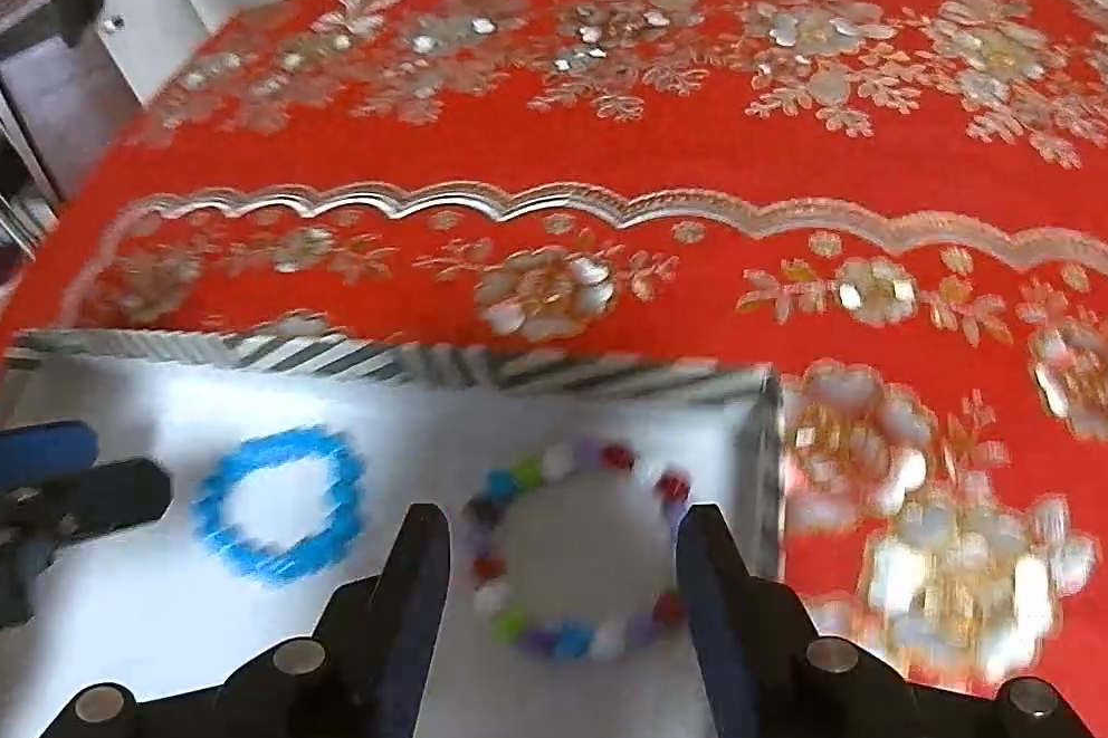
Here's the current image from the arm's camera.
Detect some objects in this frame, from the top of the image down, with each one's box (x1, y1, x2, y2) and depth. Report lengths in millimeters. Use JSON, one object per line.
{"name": "multicolored beaded bracelet", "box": [192, 428, 363, 585], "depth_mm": 203}
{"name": "multicolored beaded bracelet", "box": [465, 438, 691, 661], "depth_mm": 174}

